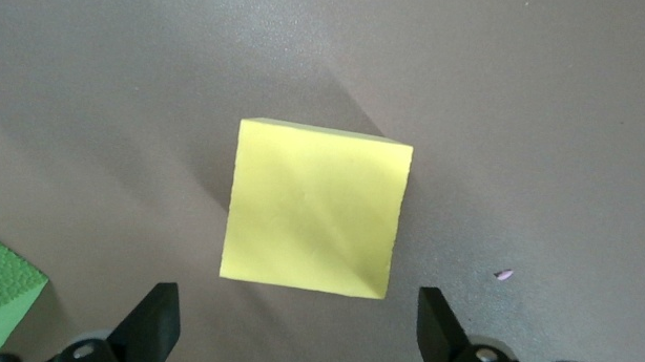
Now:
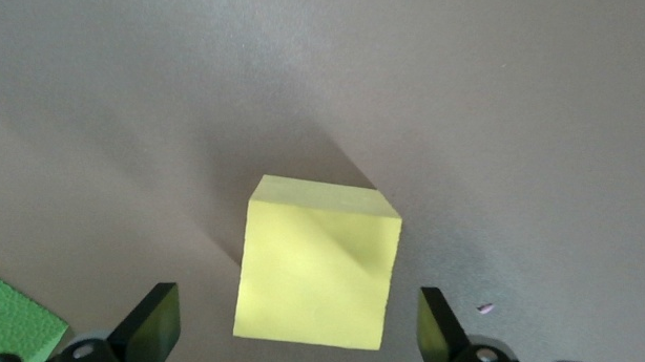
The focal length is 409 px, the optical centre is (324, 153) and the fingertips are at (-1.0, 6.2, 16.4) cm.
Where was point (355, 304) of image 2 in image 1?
[358, 246]
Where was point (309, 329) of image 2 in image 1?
[306, 273]
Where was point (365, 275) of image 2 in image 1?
[369, 211]
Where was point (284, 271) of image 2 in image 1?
[278, 203]
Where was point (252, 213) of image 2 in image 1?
[244, 135]
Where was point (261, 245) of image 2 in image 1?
[252, 171]
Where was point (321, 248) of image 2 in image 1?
[321, 177]
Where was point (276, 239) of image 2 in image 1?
[270, 166]
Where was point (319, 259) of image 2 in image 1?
[319, 191]
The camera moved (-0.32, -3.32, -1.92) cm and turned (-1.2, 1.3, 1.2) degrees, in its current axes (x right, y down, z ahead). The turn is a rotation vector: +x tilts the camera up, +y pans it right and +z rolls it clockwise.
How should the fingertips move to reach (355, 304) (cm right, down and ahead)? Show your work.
Same point in image 1: (358, 246)
Lens distortion: small
With the camera's turn undone = (358, 246) rotated by (1.2, -1.3, -1.2) degrees = (350, 236)
Disparity in y = 236 − 304 = -68 px
Pixels from centre = 236 − 153 = 83 px
Depth = (focal length × move down − pixels from centre × move ahead) ÷ disparity = (409 × (-3.32) − 83 × (-1.92)) ÷ (-68) = (-1357.88 − (-159.36)) ÷ (-68) = -1198.52 ÷ (-68) = 17.6 cm
Right of the camera = (x − centre x) × depth ÷ focal length = (355 − 324) × 17.6 ÷ 409 = 1.3 cm
Down from the camera = (y − centre y) × depth ÷ focal length = (304 − 153) × 17.6 ÷ 409 = 6.5 cm
From the fingertips = (right, down, depth) − fingertips = (1.3, 6.5, 17.6) − (-1.0, 6.2, 16.4) = (2.3, 0.3, 1.2) cm
Between the fingers? maybe
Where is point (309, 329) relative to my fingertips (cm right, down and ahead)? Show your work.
Same point in image 1: (306, 273)
Lens distortion: small
With the camera's turn undone = (306, 273) rotated by (1.2, -1.3, -1.2) degrees = (299, 264)
Disparity in y = 264 − 329 = -65 px
Pixels from centre = 264 − 153 = 111 px
Depth = (focal length × move down − pixels from centre × move ahead) ÷ disparity = (409 × (-3.32) − 111 × (-1.92)) ÷ (-65) = (-1357.88 − (-213.12)) ÷ (-65) = -1144.76 ÷ (-65) = 17.6 cm
Right of the camera = (x − centre x) × depth ÷ focal length = (309 − 324) × 17.6 ÷ 409 = -0.6 cm
Down from the camera = (y − centre y) × depth ÷ focal length = (329 − 153) × 17.6 ÷ 409 = 7.6 cm
From the fingertips = (right, down, depth) − fingertips = (-0.6, 7.6, 17.6) − (-1.0, 6.2, 16.4) = (0.4, 1.4, 1.2) cm
Between the fingers? maybe
